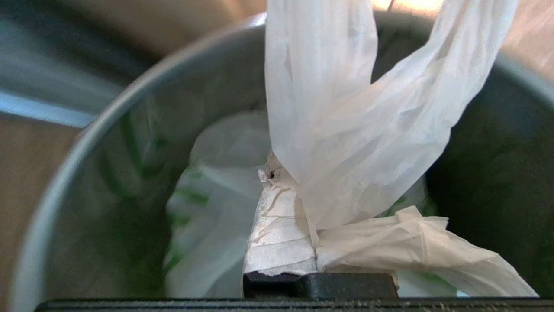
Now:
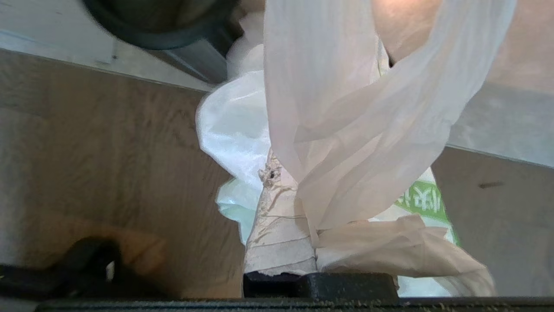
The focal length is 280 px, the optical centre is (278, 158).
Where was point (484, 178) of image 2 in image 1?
out of view
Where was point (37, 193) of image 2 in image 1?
out of view
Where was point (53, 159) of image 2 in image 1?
out of view
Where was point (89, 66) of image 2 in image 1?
out of view
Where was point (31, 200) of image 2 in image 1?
out of view
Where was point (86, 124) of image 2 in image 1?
out of view
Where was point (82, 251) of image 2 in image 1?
out of view
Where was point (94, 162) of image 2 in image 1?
out of view
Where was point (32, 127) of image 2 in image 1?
out of view
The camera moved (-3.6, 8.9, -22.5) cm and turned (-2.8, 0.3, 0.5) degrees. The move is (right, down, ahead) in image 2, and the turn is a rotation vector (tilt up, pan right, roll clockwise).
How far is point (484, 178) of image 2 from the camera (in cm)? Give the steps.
In image 1: out of view, so can't triangulate
Estimated depth ≈ 61.4 cm
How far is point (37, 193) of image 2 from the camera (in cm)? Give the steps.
In image 1: out of view, so can't triangulate
Estimated depth ≈ 69.2 cm
